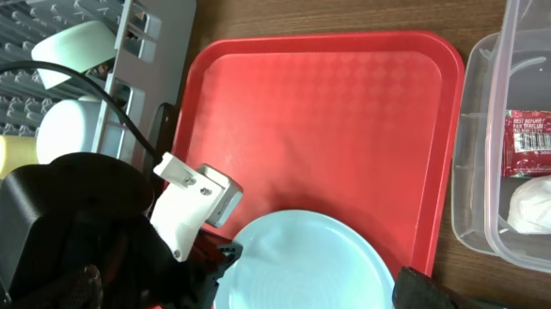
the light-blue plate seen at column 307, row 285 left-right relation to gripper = right
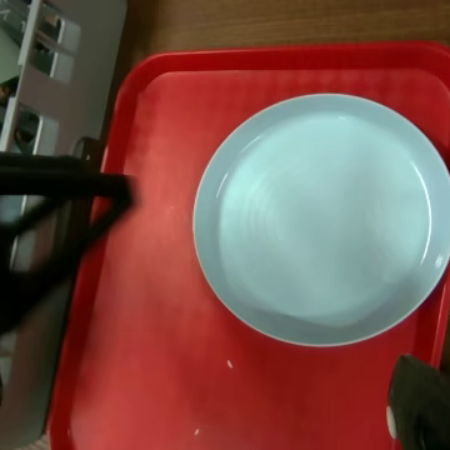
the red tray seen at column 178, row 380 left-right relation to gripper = left
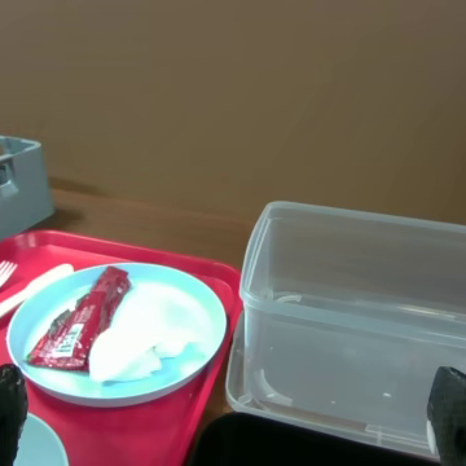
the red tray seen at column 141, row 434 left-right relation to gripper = left
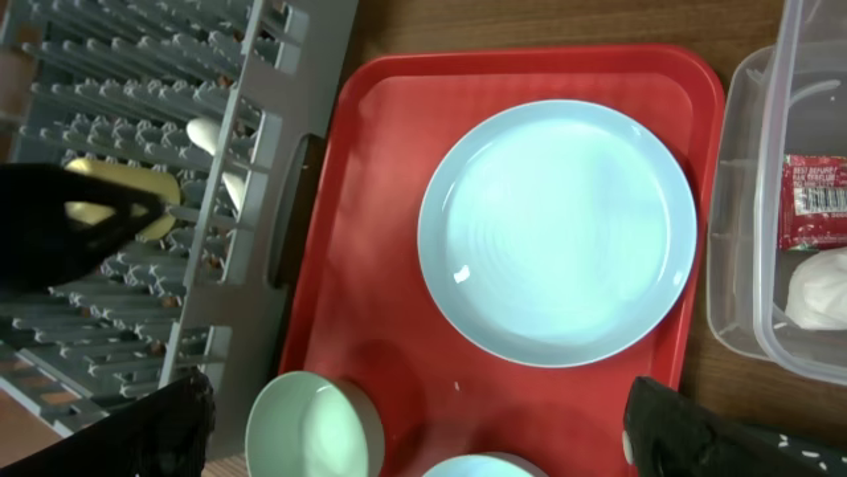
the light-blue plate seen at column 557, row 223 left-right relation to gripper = right
